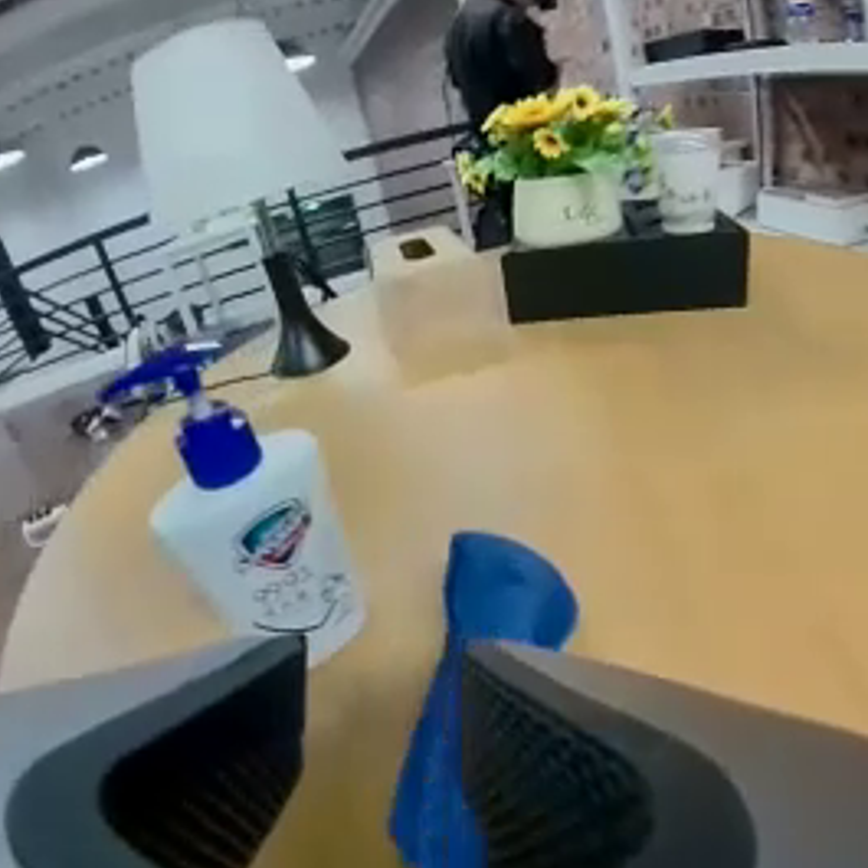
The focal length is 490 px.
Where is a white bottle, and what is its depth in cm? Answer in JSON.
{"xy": [247, 522], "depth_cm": 18.2}
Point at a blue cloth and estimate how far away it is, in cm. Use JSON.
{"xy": [502, 594], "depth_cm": 20.9}
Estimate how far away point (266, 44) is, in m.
0.401
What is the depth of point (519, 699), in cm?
8.1
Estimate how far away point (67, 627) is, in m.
0.282
